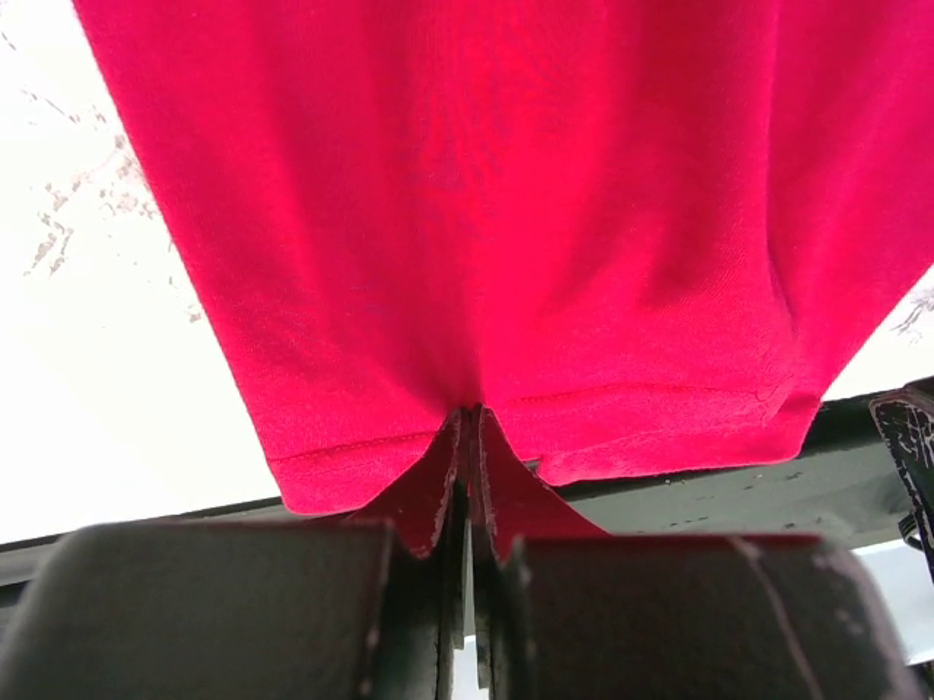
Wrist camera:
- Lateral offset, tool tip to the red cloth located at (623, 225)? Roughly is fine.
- right: 0.04 metres
